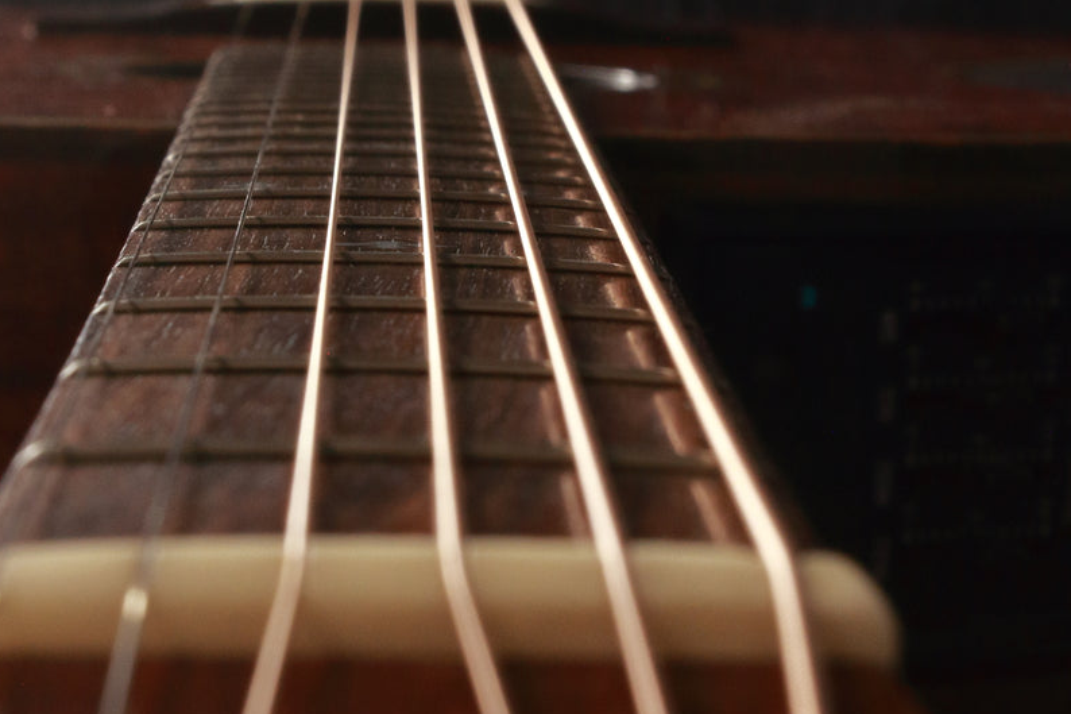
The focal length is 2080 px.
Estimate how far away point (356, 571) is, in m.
0.10
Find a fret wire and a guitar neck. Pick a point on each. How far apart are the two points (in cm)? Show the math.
Fret wire: at (358, 452), depth: about 11.7 cm
Guitar neck: at (243, 381), depth: about 12.8 cm
Difference in the image plane: about 0.8 cm
Depth difference = 12.8 - 11.7 = 1.1 cm
Total distance = sqrt(difference in the image plane^2 + depth difference^2) = sqrt(0.8^2 + 1.1^2) = 1.4 cm
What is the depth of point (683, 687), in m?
0.10
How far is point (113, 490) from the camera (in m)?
0.11
